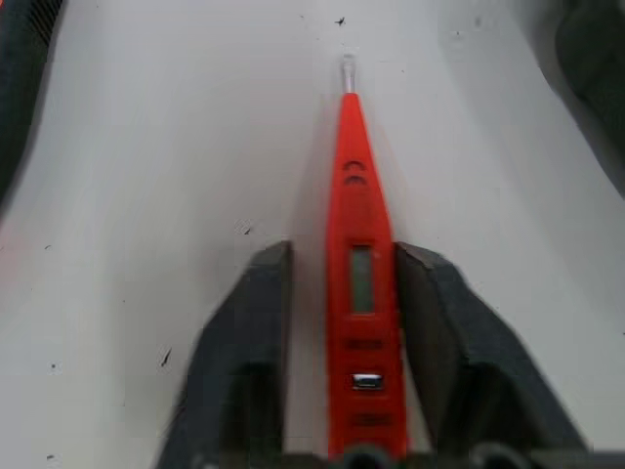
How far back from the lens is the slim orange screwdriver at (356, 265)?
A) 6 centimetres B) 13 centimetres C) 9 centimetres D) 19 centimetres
C)

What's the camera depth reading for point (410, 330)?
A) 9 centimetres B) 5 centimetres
A)

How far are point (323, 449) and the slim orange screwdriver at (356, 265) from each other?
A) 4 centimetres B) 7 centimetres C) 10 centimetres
A)

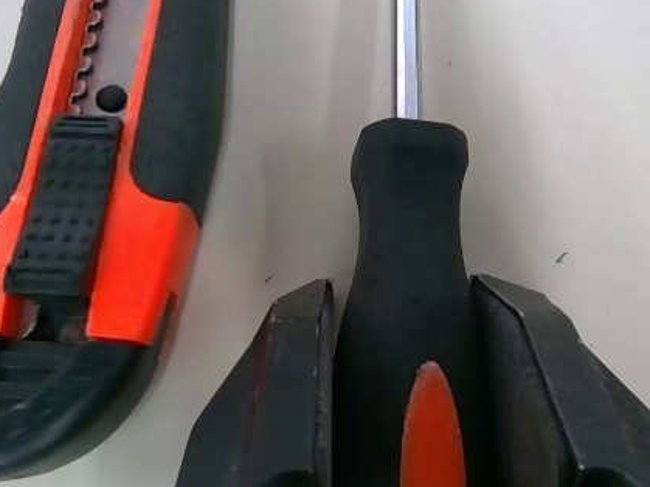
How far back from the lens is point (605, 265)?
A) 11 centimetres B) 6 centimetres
A)

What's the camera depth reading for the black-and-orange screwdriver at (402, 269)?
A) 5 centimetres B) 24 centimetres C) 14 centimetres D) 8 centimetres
D)

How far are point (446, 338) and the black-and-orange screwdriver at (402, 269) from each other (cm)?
1 centimetre

